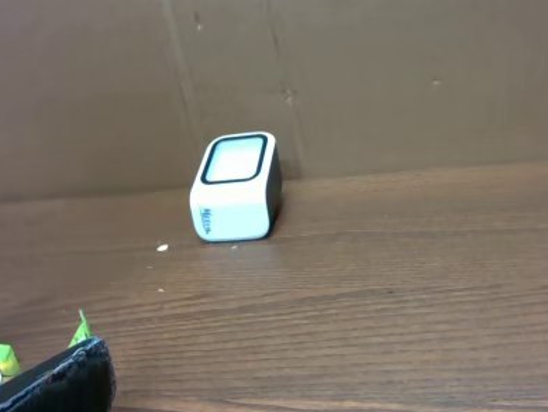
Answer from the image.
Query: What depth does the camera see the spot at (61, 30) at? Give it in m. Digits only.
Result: 0.656
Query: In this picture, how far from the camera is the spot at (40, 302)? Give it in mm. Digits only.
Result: 504
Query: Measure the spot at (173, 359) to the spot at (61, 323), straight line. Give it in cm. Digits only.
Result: 14.6
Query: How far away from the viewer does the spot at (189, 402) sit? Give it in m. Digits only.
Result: 0.336
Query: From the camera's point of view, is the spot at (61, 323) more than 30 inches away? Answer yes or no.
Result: no
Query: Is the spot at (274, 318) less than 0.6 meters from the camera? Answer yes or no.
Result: yes
